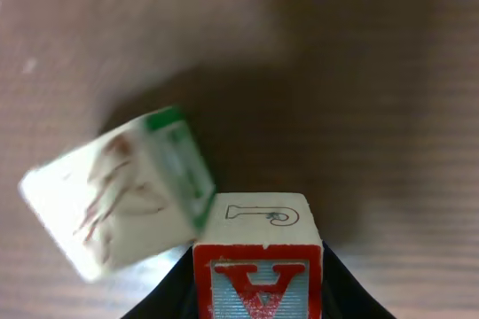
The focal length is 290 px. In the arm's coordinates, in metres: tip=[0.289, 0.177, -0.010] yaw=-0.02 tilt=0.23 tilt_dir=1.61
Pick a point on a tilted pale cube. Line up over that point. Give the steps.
Tilted pale cube: pixel (125, 199)
Going straight down, the gripper lands at: (253, 263)
Offset right in the picture ~ -0.029 m
Offset up in the picture ~ 0.031 m
Picture right, in the arm's axes = (cos(yaw), sin(yaw)) = (cos(-0.02), sin(-0.02)) = (1.000, -0.020)
Picture up, in the arm's axes = (-sin(yaw), cos(yaw)) = (0.020, 1.000)
Move = offset right * picture right + offset up * picture up = -0.029 * (1.000, -0.020) + 0.031 * (0.020, 1.000) = (-0.028, 0.032) m
Target = tip + move = (0.289, 0.177) + (-0.028, 0.032) = (0.261, 0.209) m
Length of the move = sqrt((-0.028)**2 + 0.032**2) = 0.043 m
Already lined up (within 0.02 m)? 0.043 >= 0.02, so no
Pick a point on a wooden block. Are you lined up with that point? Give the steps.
Wooden block: pixel (257, 258)
Going straight down, the gripper lands at: (253, 263)
Offset right in the picture ~ 0.001 m
Offset up in the picture ~ 0.017 m
Picture right, in the arm's axes = (cos(yaw), sin(yaw)) = (cos(-0.02), sin(-0.02)) = (1.000, -0.020)
Picture up, in the arm's axes = (-sin(yaw), cos(yaw)) = (0.020, 1.000)
Move = offset right * picture right + offset up * picture up = 0.001 * (1.000, -0.020) + 0.017 * (0.020, 1.000) = (0.001, 0.017) m
Target = tip + move = (0.289, 0.177) + (0.001, 0.017) = (0.290, 0.194) m
Length of the move = sqrt(0.001**2 + 0.017**2) = 0.017 m
Lined up (within 0.02 m)? 0.017 < 0.02, so yes
